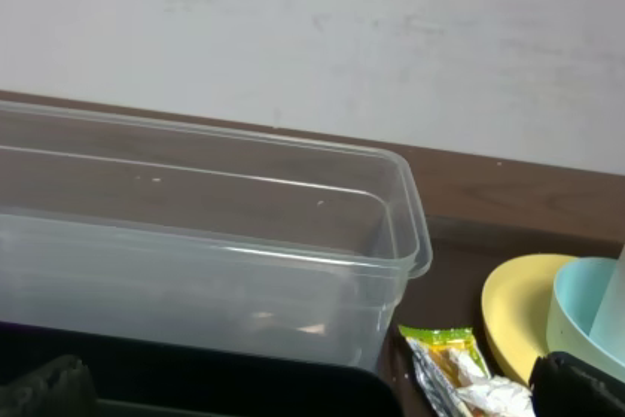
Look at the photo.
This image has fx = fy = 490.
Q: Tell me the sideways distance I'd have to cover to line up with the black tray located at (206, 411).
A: 5.6 centimetres to the left
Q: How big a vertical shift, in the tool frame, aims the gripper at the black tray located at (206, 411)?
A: 14.2 centimetres down
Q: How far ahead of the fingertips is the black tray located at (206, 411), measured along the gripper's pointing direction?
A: 11.7 centimetres
